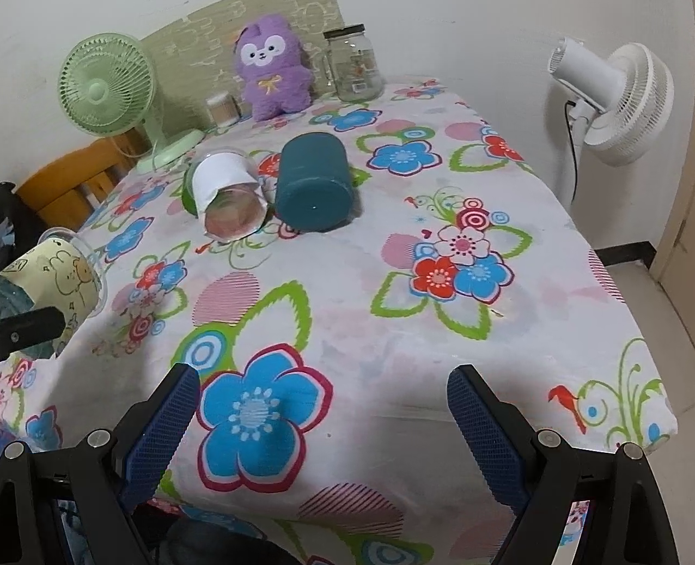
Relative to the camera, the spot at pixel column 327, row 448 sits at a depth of 0.152 m.
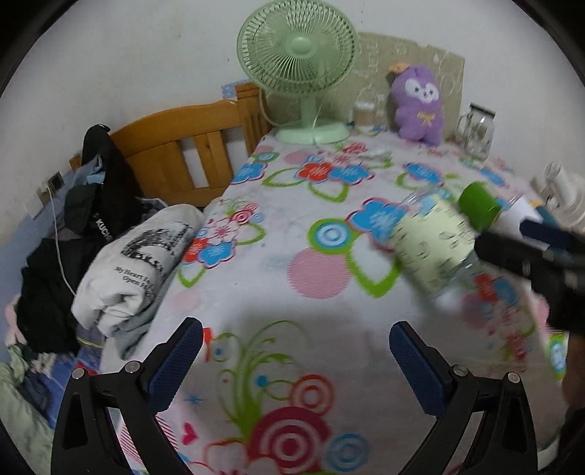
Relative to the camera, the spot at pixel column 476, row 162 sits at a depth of 0.378 m.
